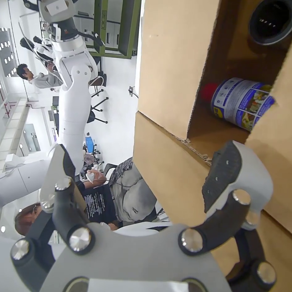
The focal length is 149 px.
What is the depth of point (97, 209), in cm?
104.1
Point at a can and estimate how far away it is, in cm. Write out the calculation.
Position in the image: (238, 102)
Edge pixels: (227, 120), (245, 80)
Size in the image = √((245 − 227)² + (120 − 80)²) = 44 px
True size ≈ 6.1 cm
Depth = focal length × true size / size in the image = 149 × 6.1 / 44 = 20.7 cm
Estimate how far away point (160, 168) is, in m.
0.23
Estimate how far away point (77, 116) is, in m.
0.43
